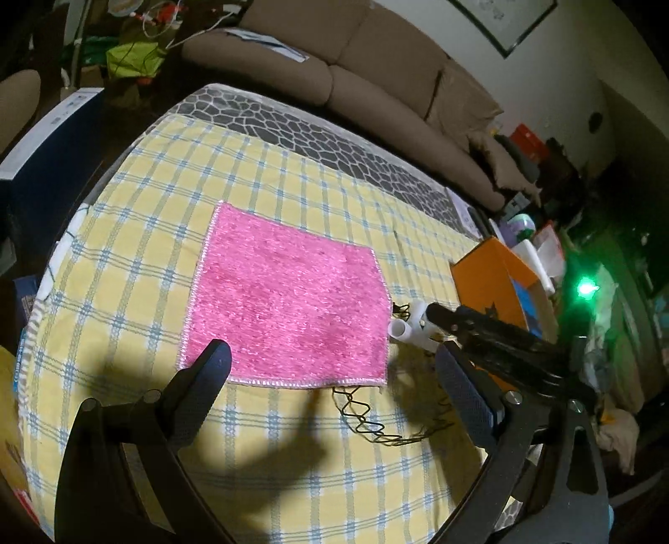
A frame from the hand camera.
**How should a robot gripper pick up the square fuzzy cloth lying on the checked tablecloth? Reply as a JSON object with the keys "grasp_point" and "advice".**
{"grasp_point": "an edge or corner of the cloth", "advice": "Pinch only the cloth, without catching the tablecloth underneath, then lift it slowly."}

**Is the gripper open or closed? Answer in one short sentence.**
The gripper is open.

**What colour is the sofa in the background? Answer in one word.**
Brown

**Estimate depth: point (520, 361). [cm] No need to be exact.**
12 centimetres.

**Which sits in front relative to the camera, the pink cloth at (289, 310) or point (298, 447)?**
Point (298, 447).

